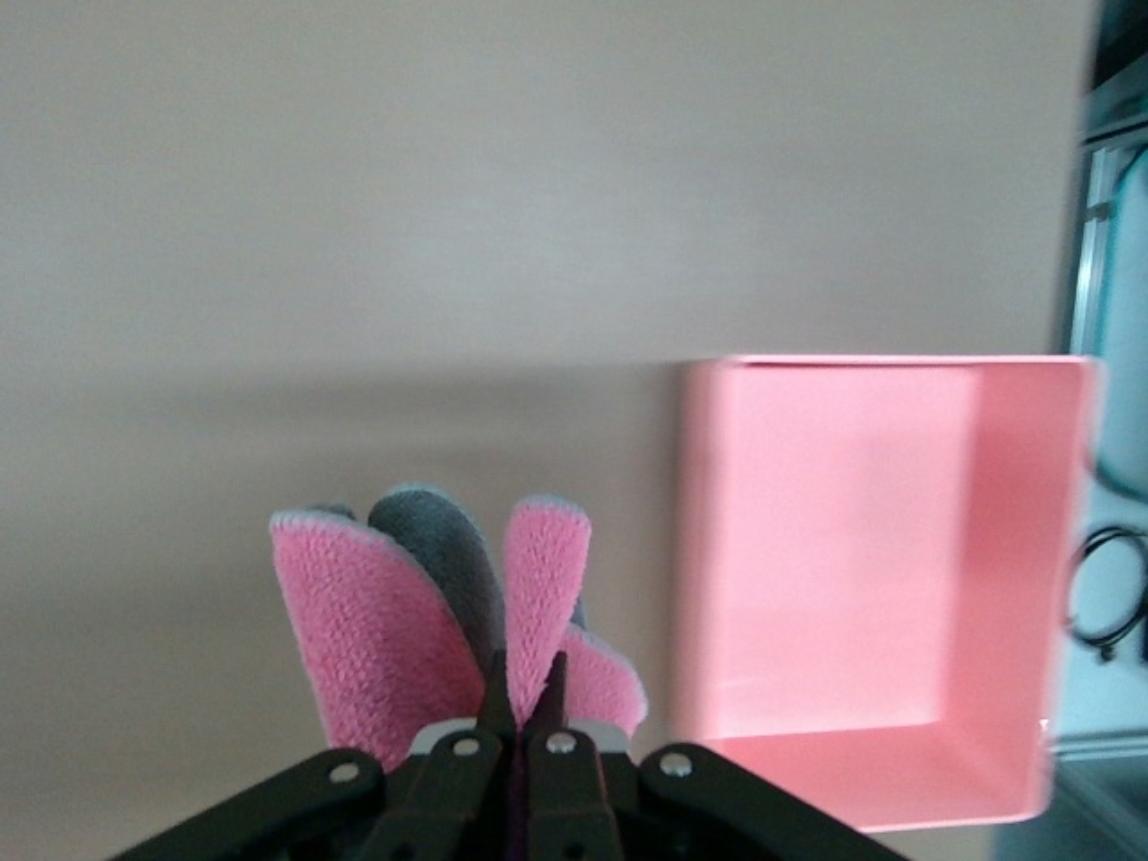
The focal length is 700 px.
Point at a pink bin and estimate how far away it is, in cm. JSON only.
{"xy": [879, 503], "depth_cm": 52.9}
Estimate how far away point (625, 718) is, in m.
0.17
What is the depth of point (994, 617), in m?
0.51
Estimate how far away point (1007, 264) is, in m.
0.51
